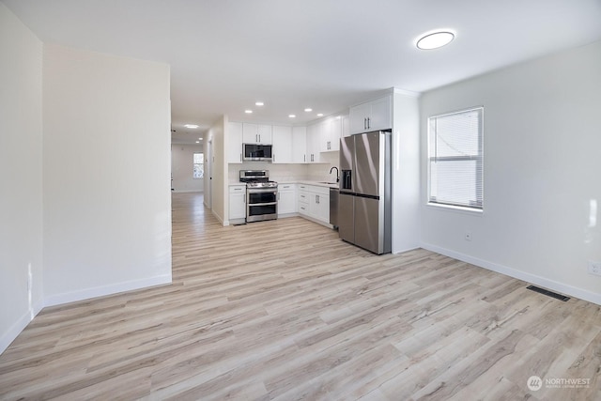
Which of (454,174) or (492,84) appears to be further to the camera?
(454,174)

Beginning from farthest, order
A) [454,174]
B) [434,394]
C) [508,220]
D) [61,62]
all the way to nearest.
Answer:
1. [454,174]
2. [508,220]
3. [61,62]
4. [434,394]

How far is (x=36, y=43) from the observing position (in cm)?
227

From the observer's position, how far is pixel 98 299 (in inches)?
102

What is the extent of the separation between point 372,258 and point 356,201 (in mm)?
982

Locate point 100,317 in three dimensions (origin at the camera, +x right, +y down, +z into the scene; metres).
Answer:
(-1.75, 1.03, 2.29)

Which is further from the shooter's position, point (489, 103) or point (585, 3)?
point (489, 103)

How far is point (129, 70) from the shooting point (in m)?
2.68

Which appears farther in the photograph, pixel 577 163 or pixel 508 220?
pixel 508 220

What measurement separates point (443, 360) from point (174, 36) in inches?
130

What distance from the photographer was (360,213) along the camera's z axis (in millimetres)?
4207

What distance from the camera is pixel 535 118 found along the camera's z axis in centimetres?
284

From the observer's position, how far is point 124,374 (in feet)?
5.41

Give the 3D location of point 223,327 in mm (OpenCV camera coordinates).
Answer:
(-629, 1042, 2148)

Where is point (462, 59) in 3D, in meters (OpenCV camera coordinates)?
(1.71, -1.49, 2.76)

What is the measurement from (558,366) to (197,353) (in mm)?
2411

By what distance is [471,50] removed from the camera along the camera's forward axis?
2541mm

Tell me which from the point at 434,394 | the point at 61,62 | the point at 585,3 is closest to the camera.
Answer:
the point at 434,394

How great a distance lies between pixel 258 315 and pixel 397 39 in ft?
9.01

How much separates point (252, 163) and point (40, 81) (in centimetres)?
461

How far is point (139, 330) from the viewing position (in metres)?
2.12

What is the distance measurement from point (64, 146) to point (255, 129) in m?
4.31

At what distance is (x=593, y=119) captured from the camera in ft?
8.08
